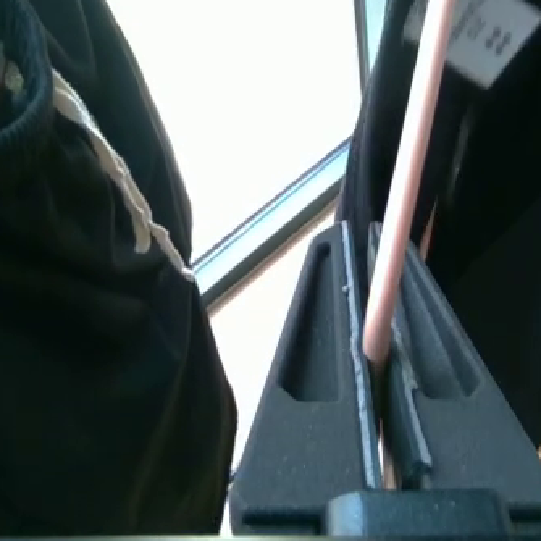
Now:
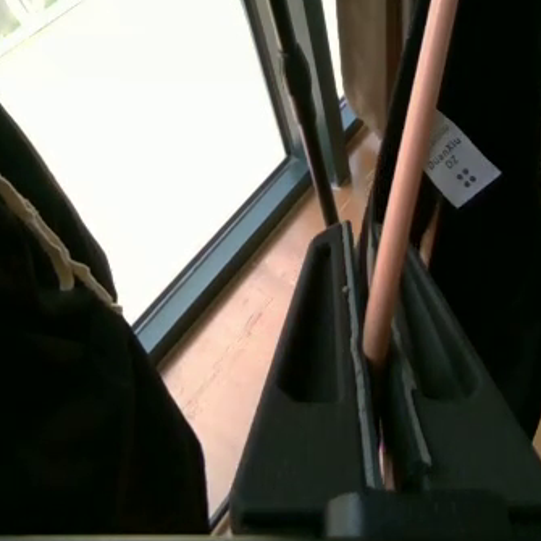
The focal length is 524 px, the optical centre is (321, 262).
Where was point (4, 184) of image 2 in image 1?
[98, 140]
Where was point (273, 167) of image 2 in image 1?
[347, 133]
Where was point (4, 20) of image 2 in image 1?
out of view
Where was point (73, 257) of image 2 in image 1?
[154, 218]
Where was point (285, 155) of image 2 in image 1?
[361, 123]
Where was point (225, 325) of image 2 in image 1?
[274, 286]
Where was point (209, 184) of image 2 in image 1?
[280, 142]
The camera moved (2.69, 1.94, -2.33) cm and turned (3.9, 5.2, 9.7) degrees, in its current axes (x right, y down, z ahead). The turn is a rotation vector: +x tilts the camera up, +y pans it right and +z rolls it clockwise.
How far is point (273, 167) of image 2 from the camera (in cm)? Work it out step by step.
Same point in image 1: (347, 133)
Lens distortion: small
Without the rotation = (347, 133) rotated by (-3.9, -5.2, -9.7) degrees = (281, 171)
Parallax in x = 281 - 273 = 8 px, too small to triangulate
Depth ≈ 153.3 cm
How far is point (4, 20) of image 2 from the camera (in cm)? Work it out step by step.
Same point in image 1: out of view, so can't triangulate
Depth ≈ 81.4 cm
